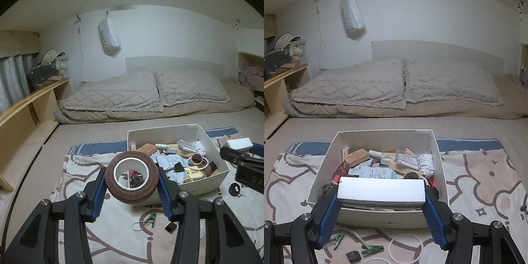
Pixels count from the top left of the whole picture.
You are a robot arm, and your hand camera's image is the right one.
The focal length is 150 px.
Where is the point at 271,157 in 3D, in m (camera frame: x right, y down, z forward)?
(-0.567, 0.099, 0.487)

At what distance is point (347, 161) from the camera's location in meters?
0.412

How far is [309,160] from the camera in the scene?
1.503ft

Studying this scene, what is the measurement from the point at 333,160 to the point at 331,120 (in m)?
0.445

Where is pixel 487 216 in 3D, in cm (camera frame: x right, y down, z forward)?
(26.4, 22.0, 29.9)

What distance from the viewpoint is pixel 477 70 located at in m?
0.864

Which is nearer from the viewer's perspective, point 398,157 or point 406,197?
point 406,197

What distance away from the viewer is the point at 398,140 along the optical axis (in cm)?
46.7

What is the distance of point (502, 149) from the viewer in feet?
1.614

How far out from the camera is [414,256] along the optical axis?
23.6 cm

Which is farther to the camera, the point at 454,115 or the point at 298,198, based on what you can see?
the point at 454,115

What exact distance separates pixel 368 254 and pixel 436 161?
292 mm

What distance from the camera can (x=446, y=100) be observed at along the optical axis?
0.796 meters

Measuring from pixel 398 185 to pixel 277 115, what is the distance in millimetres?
1116

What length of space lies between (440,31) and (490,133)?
0.809 metres

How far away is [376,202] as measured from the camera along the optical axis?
0.089 m
